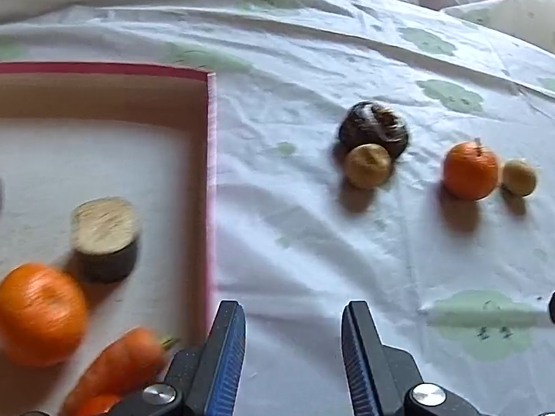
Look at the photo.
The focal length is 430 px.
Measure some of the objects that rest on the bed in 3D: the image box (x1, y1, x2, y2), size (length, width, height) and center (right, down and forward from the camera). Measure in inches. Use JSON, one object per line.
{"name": "small brown longan", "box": [344, 144, 392, 189], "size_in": [1.0, 0.7, 0.8], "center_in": [2.1, -0.9, 9.8]}

